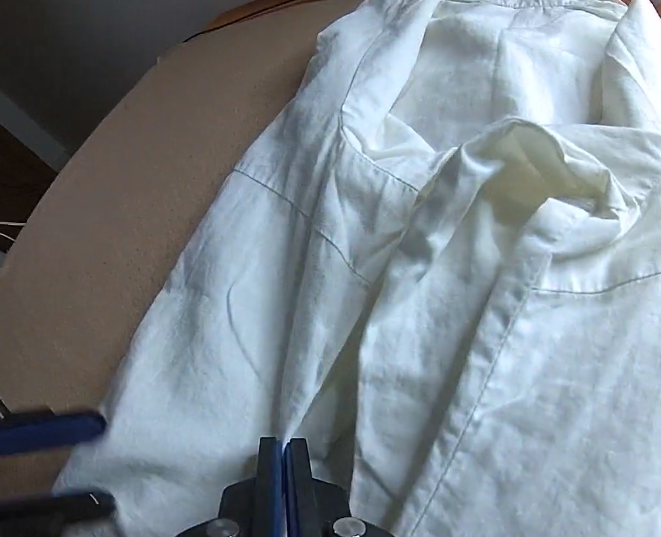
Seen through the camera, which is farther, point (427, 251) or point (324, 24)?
point (324, 24)

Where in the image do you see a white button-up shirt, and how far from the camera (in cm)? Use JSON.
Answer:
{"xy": [499, 315], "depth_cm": 10.8}

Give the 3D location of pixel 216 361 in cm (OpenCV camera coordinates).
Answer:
(-3.9, 3.1, 13.0)

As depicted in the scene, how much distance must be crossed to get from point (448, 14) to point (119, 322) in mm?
264

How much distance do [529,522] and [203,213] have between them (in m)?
0.20

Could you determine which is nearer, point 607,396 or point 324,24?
point 607,396

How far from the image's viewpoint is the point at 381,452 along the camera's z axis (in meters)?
0.10

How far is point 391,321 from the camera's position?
0.387ft

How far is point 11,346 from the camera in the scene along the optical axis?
23.7cm

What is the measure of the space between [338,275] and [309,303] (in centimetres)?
1.3

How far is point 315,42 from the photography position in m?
0.29

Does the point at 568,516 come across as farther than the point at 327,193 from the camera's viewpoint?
No

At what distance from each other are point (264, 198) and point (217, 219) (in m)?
0.02

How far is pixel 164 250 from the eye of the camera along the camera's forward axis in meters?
0.21

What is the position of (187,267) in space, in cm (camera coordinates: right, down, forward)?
(-5.8, -0.1, 15.7)

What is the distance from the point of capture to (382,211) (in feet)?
0.46

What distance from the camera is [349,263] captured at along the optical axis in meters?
0.13

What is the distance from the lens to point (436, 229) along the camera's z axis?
0.12 m
